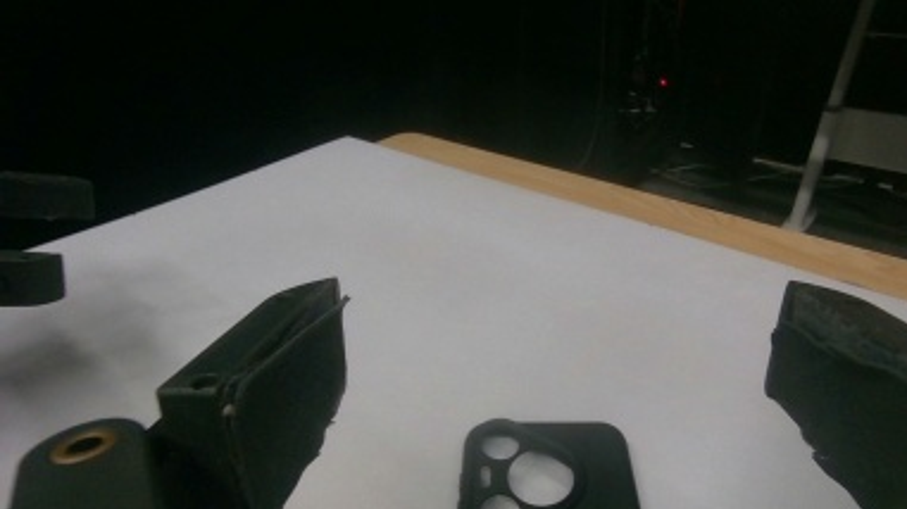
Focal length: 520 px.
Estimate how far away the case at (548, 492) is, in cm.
22.4
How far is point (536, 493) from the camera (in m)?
0.23
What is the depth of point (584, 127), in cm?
156.4
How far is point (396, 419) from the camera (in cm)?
27.1
